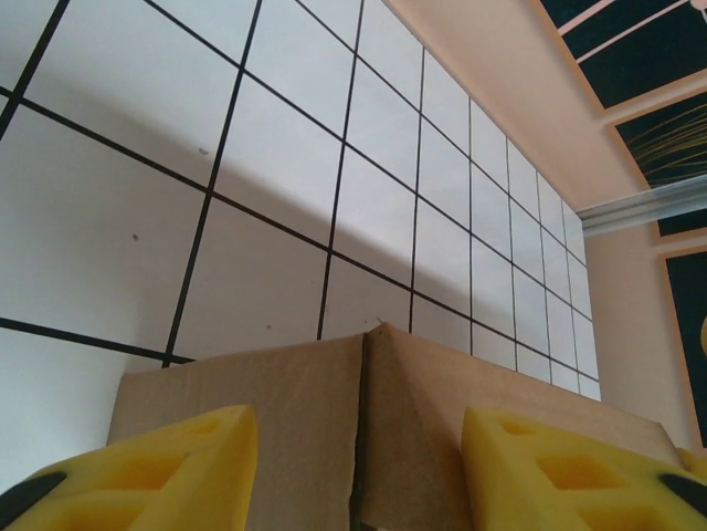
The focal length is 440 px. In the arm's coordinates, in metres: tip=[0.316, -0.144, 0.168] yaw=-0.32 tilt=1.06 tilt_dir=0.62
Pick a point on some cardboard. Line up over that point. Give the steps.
Cardboard: at (301, 387)
Where the gripper would land: (316, 426)
Offset right in the image ≈ 0.005 m (as if seen from straight overhead; perspective puts the point's pixel left of the landing spot)
Offset up in the image ≈ 0.009 m
Image right, in the arm's axes = (cos(yaw), sin(yaw)) = (cos(-0.32), sin(-0.32)) = (0.949, -0.315)
Image up, in the arm's axes = (-sin(yaw), cos(yaw)) = (0.315, 0.949)
Move = offset right · image right + offset up · image up = 0.005 · (0.949, -0.315) + 0.009 · (0.315, 0.949) = (0.008, 0.007) m
New position = tip + move = (0.316, -0.144) + (0.008, 0.007) = (0.324, -0.137) m
Distance to move = √(0.008² + 0.007²) = 0.011 m
Lined up to begin with (within 0.02 m)? 0.011 < 0.02, so yes
